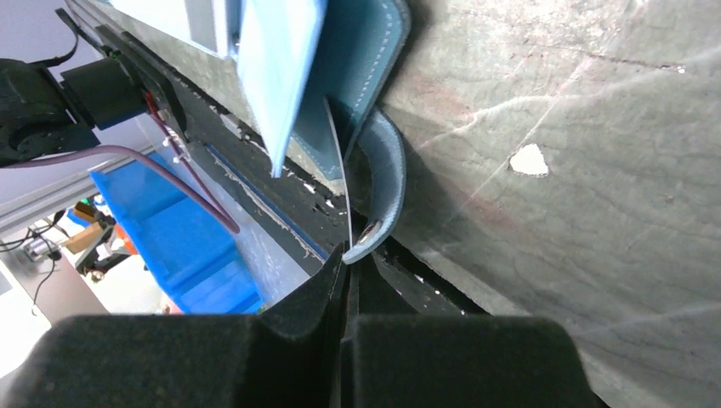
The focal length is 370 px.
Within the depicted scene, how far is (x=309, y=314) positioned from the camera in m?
0.075

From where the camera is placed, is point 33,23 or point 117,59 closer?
point 117,59

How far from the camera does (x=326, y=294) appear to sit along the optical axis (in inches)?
3.51

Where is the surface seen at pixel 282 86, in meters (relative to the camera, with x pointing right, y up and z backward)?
(-0.028, 0.039, -0.124)

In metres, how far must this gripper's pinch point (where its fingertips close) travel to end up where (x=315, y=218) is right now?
0.086

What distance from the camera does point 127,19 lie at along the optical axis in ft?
1.091

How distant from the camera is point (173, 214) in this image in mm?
584

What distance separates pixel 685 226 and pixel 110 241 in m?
1.435

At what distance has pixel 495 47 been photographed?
82mm

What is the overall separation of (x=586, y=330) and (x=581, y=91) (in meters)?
0.072

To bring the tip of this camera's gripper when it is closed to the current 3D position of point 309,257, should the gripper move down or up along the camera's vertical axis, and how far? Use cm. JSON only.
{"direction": "down", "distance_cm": 2.1}

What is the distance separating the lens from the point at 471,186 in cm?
11.2

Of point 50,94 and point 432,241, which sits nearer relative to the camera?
point 432,241

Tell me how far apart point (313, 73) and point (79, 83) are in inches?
13.61

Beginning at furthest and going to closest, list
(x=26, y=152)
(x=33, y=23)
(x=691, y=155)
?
(x=33, y=23), (x=26, y=152), (x=691, y=155)

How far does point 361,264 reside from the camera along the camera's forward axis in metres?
0.113

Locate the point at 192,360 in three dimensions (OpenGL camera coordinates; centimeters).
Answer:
(-1.5, -1.3, -3.1)

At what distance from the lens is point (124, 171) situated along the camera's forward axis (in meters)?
0.636

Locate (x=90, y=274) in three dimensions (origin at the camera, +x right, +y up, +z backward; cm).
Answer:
(-92.7, -24.3, -122.3)

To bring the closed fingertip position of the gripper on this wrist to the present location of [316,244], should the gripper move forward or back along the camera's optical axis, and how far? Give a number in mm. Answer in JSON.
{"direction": "forward", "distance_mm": 106}

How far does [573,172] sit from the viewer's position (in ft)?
0.277

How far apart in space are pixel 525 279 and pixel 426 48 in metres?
0.076

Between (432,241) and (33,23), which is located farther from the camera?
(33,23)

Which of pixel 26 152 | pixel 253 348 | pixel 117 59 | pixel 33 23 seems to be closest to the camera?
pixel 253 348

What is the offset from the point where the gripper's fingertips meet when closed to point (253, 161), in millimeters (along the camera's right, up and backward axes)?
(-76, 48, -117)

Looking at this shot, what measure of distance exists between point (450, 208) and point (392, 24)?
0.061 m
